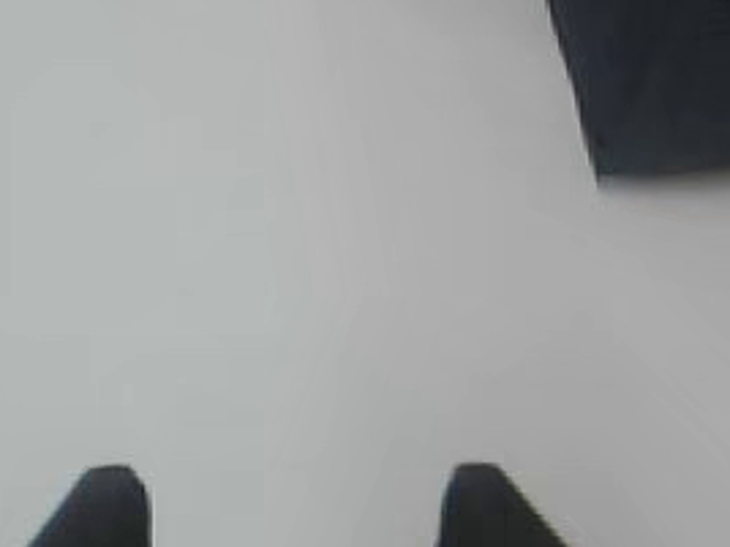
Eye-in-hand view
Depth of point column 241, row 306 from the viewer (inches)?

About 13.7 inches.

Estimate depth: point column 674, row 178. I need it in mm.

The depth is 368 millimeters.

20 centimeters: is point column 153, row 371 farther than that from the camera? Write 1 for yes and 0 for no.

1

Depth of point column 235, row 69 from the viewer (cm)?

39.6 centimeters or so.

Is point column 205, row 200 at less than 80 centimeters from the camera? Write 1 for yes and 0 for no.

1

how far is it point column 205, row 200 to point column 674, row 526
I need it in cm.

My estimate is 14.9 centimeters.

